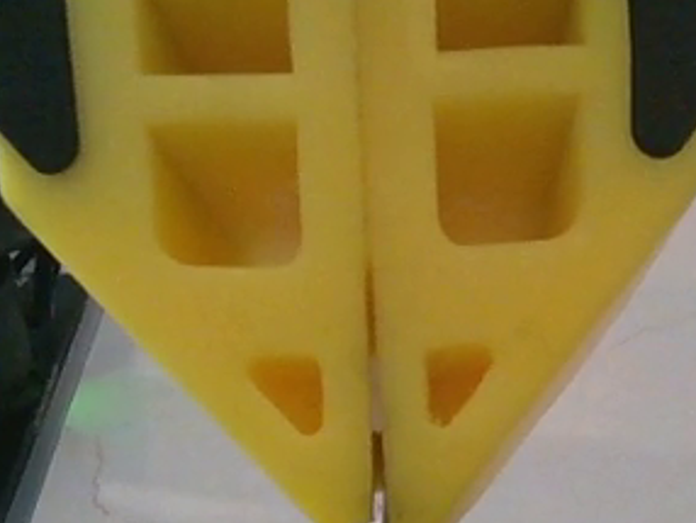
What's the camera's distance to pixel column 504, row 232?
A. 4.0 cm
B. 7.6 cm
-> B.
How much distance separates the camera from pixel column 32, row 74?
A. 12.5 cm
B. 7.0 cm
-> B.
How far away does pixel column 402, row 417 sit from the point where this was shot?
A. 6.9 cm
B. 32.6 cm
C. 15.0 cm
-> A.
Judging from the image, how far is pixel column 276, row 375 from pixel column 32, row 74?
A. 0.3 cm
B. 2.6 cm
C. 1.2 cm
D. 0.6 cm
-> B.
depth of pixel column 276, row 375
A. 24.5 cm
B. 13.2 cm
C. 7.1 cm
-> C.
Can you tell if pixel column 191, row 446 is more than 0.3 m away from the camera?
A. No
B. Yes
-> B.
